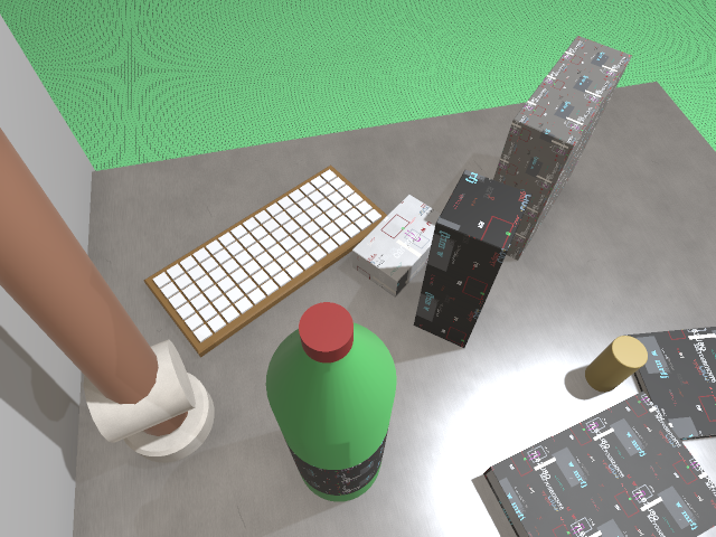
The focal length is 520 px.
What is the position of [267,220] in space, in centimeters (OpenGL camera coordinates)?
(-12.1, 6.4, -69.4)

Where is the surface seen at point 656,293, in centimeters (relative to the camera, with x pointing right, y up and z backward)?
(37.6, -3.2, -65.4)

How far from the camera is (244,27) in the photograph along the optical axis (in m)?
1.985

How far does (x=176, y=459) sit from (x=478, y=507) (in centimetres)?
31.2

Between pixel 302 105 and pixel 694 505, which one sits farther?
pixel 302 105

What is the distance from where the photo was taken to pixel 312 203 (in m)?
0.711

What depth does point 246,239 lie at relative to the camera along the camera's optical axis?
67.4 centimetres

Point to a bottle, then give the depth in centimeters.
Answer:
(332,401), 30.8 centimeters

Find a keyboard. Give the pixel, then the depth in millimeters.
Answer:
[263, 258], 658 millimeters

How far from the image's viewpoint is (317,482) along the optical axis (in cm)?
45.2

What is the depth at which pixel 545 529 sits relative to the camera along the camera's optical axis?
479 mm

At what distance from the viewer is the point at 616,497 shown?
1.620 feet

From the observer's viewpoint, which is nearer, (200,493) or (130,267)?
(200,493)

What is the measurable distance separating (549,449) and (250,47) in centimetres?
181.9

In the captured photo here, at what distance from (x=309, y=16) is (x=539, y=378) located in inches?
73.16

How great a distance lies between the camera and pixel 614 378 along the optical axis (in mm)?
550

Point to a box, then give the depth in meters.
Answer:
(397,246), 0.641 meters

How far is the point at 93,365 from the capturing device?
398 millimetres

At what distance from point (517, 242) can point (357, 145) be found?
288 millimetres

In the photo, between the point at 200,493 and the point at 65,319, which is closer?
the point at 65,319
